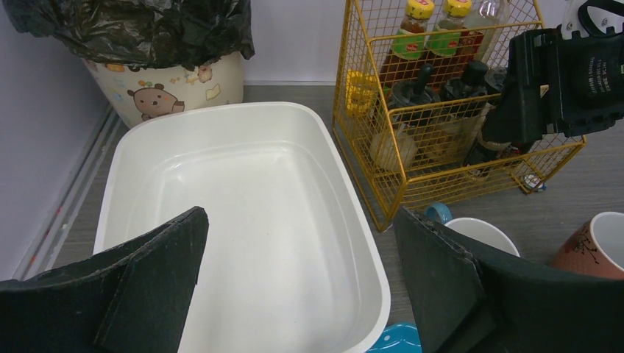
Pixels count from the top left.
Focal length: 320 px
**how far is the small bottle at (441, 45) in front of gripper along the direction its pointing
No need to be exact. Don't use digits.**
Thirty-one centimetres

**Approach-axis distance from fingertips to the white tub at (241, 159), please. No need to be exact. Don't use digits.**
Twenty-six centimetres

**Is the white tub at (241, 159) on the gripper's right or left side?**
Left

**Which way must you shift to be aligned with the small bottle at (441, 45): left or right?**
Right

